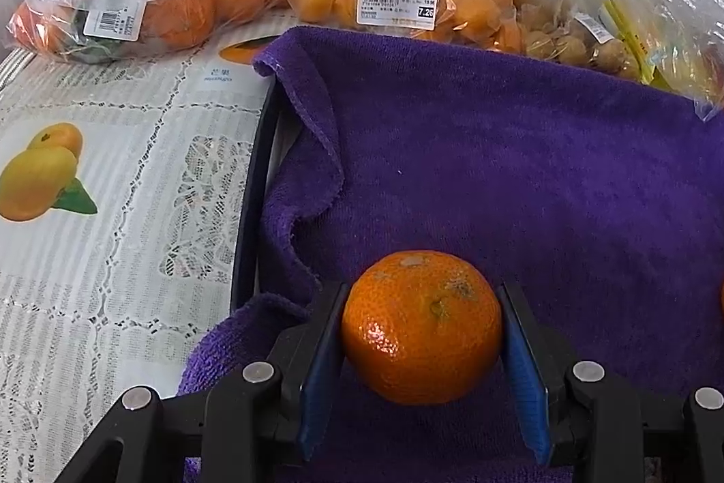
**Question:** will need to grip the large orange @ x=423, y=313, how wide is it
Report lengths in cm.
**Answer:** 3.9 cm.

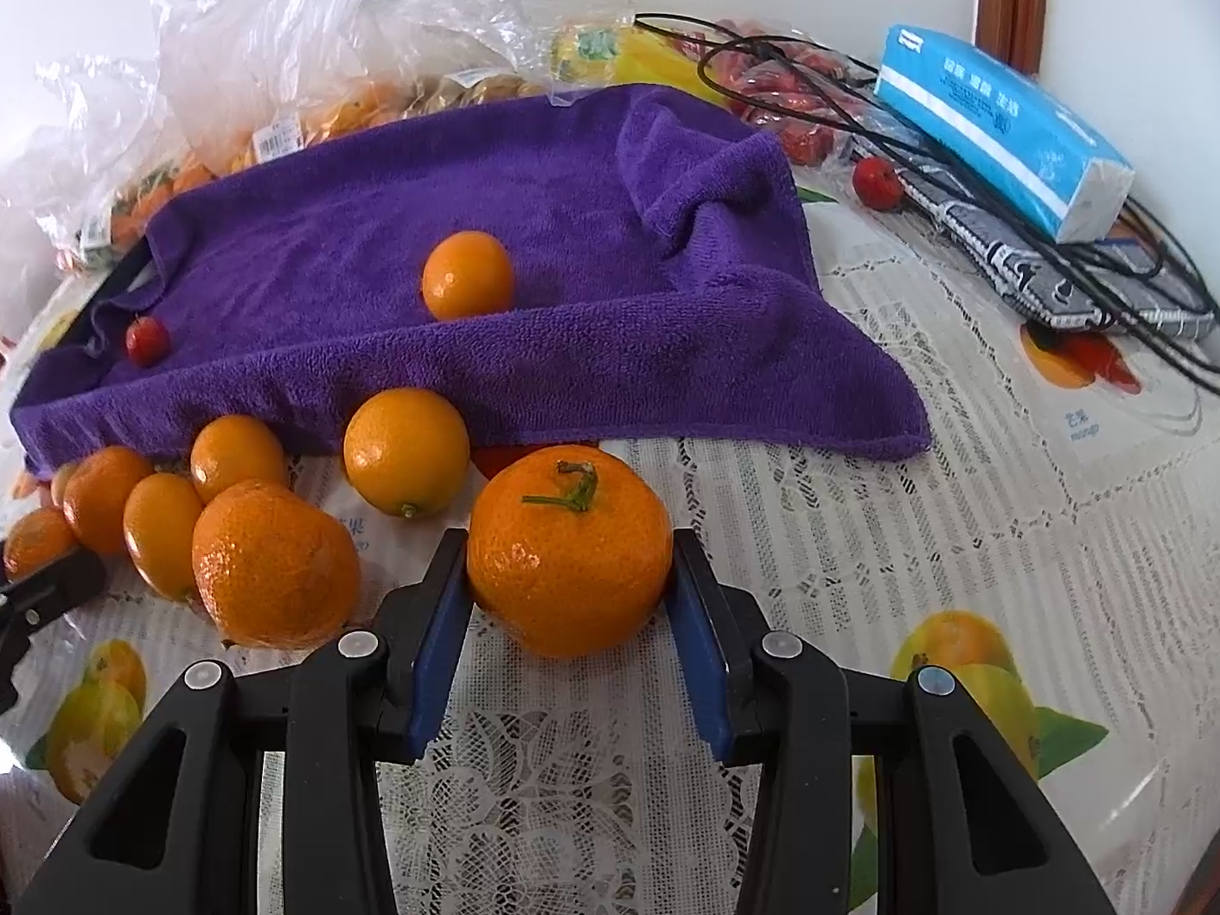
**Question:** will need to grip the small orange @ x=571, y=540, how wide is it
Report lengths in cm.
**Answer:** 4.3 cm.

